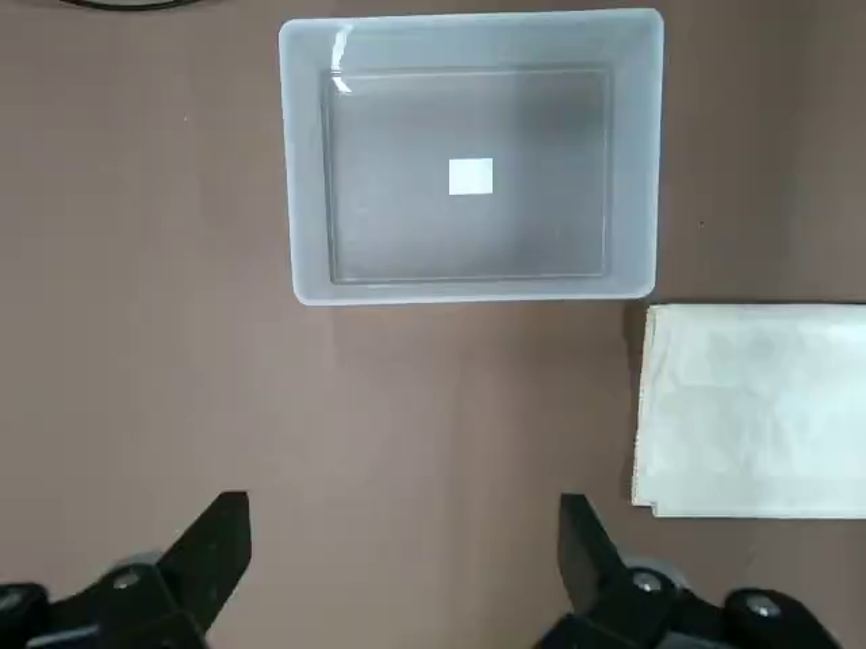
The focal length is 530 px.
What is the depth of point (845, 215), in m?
0.550
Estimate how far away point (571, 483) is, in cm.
59.8
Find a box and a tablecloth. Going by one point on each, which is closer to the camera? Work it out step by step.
Box: at (307, 177), depth ≈ 49.7 cm
Tablecloth: at (751, 407), depth ≈ 56.8 cm
Compare the depths: 49.7 < 56.8
Closer to the camera: box
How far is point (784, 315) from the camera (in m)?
0.555
